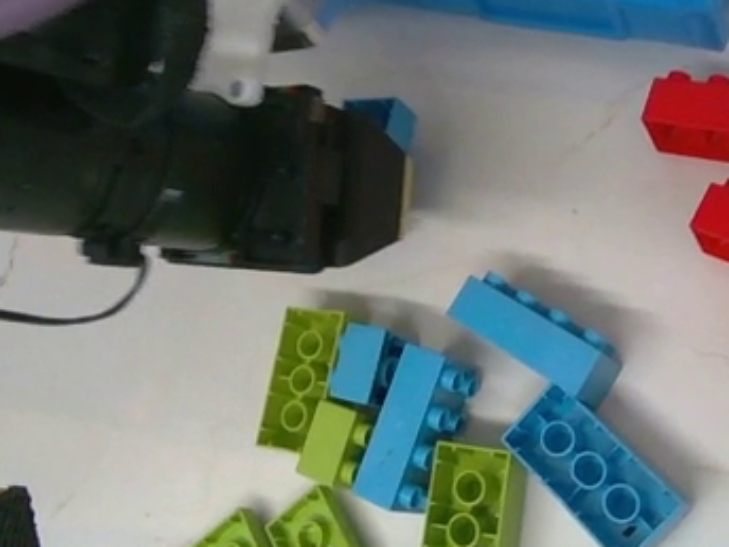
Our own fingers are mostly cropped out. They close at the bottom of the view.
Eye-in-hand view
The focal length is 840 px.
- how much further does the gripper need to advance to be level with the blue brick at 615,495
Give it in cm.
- 15.5cm
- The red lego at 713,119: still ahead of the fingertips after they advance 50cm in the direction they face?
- no
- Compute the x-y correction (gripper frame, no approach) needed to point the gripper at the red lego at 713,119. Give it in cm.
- right by 10.6cm / down by 2.9cm
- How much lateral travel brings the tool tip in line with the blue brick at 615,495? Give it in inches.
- right by 2.6in
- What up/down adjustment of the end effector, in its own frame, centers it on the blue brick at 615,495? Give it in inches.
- down by 5.7in
